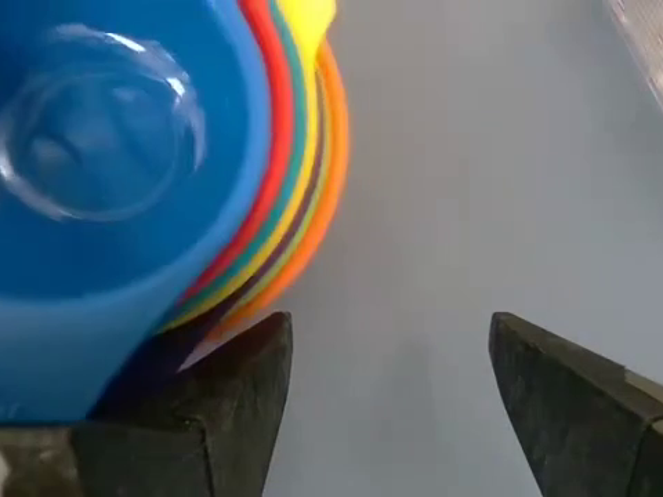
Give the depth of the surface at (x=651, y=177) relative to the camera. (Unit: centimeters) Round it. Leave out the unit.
17
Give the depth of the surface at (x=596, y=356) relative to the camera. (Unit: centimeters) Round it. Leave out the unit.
8
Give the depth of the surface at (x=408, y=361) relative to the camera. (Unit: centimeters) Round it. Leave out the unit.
14
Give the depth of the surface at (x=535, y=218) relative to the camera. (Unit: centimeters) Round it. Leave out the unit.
16
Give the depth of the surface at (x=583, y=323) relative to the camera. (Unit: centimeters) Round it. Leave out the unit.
15
